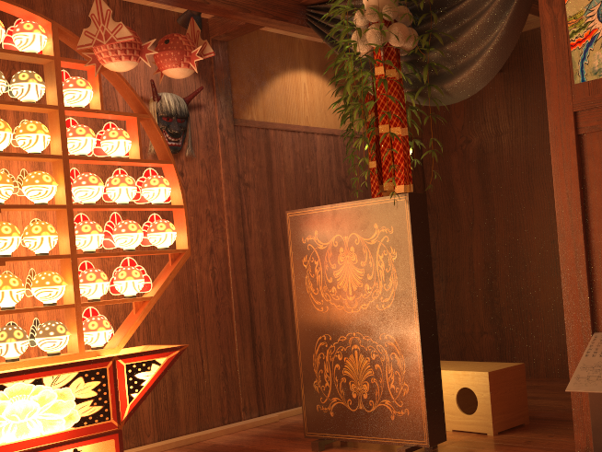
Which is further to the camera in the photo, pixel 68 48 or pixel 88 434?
pixel 68 48

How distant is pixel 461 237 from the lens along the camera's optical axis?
6.27 metres

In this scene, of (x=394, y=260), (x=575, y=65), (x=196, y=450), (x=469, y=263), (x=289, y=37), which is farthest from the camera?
(x=469, y=263)

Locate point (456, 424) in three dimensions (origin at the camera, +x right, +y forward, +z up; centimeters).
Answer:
(82, 423, -106)

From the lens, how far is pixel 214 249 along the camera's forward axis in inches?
200

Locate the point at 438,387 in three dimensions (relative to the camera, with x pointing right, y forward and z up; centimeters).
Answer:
(66, 382, -77)

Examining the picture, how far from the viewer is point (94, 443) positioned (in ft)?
11.8

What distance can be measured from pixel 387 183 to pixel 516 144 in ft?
7.57

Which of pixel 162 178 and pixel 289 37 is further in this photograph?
pixel 289 37

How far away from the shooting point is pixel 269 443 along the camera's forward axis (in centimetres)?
448

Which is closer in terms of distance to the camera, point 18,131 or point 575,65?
point 575,65

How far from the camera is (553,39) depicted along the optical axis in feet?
11.3

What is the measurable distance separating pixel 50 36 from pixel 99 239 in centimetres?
92

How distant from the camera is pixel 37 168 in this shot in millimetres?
4383

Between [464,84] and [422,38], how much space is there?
39cm

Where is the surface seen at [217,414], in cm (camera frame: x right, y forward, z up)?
(-50, 496, -114)

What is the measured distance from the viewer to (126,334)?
3906 mm

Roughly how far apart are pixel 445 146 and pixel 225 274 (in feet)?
7.37

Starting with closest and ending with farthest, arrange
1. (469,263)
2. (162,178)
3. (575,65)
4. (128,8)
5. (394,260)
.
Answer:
(575,65) → (394,260) → (162,178) → (128,8) → (469,263)

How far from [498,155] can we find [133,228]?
309 cm

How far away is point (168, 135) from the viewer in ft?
16.0

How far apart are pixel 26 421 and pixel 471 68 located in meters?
2.48

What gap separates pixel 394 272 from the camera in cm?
385
